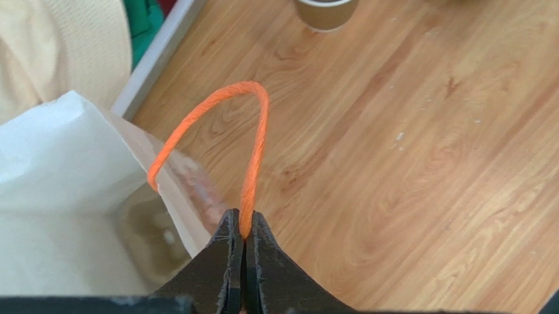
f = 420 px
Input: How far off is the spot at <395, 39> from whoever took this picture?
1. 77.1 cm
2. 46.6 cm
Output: 2.
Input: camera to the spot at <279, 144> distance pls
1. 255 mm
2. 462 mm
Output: 2.
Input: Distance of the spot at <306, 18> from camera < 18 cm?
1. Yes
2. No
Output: 2.
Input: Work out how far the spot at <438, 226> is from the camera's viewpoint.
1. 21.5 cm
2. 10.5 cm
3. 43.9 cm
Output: 3.
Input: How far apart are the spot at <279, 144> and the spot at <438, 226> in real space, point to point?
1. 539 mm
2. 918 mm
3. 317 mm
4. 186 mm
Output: 4.
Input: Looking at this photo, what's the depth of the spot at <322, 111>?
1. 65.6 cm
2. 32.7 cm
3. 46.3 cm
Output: 3.
